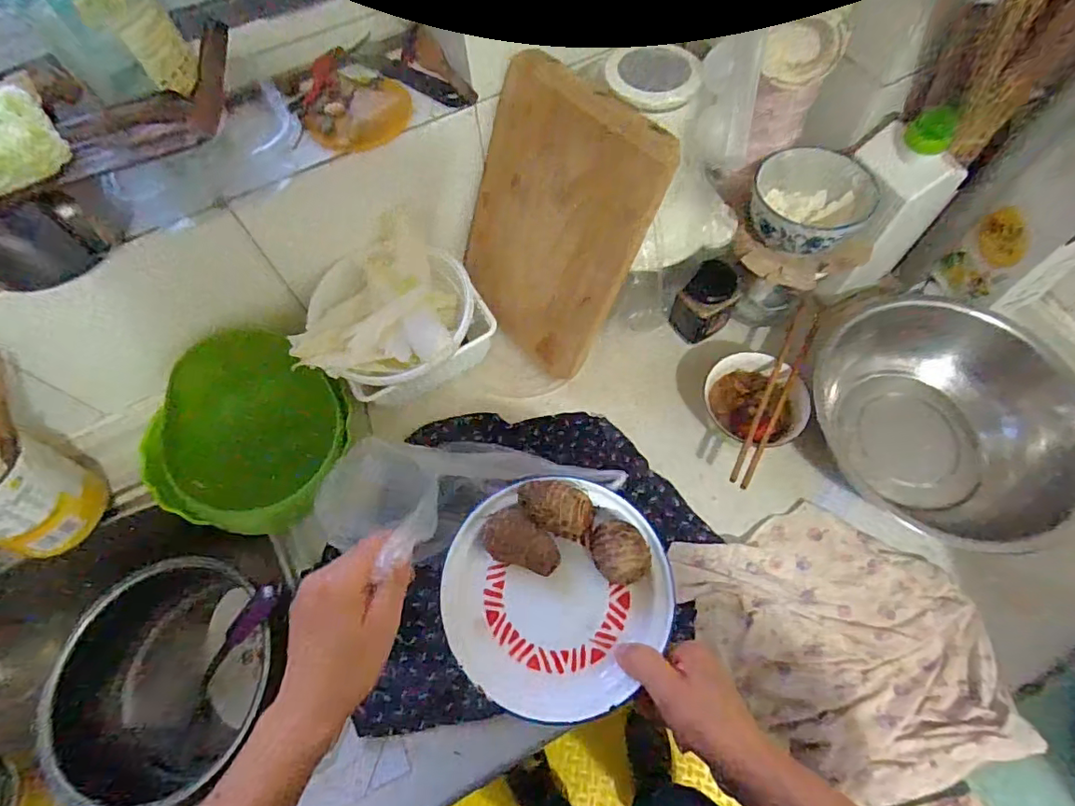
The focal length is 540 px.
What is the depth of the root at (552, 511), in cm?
40.1
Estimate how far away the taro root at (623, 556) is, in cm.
38.7
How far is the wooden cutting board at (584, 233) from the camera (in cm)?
55.4
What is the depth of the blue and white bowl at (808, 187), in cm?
55.3
